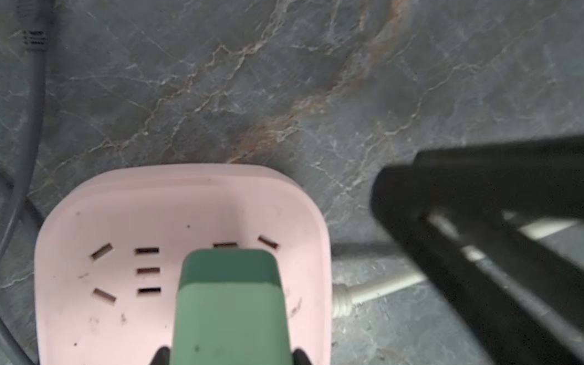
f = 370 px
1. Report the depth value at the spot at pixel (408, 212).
I'd say 11.1 cm.
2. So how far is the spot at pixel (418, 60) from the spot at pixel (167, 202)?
They're about 11.3 cm apart.
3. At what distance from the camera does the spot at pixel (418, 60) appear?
15.7 cm.
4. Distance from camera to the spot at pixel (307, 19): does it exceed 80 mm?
Yes.
